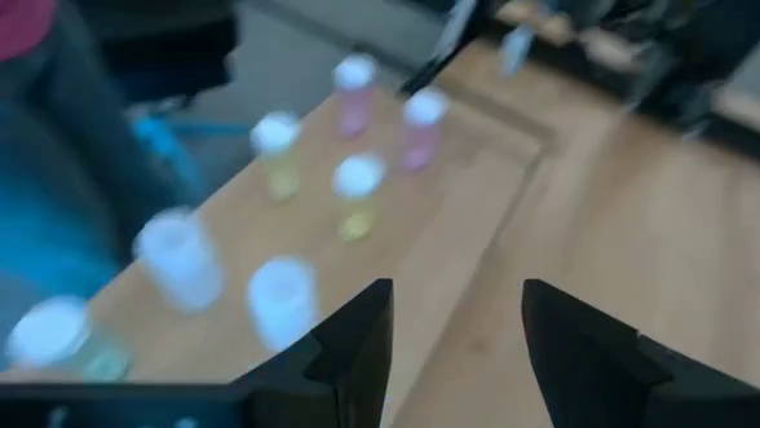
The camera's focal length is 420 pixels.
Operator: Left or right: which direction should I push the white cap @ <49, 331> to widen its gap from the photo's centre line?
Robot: Left.
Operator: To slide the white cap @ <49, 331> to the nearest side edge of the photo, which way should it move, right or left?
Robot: Left.
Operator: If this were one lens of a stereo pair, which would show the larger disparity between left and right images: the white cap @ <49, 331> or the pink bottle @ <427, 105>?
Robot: The white cap.
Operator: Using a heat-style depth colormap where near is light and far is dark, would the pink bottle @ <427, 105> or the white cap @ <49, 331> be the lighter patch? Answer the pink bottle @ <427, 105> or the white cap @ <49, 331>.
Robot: The white cap.
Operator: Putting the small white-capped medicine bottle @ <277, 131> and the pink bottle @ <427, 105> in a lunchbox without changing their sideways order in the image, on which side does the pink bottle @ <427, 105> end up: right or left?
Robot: Right.
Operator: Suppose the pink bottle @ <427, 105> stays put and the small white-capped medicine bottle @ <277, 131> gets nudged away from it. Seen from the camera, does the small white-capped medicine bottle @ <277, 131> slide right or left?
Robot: Left.
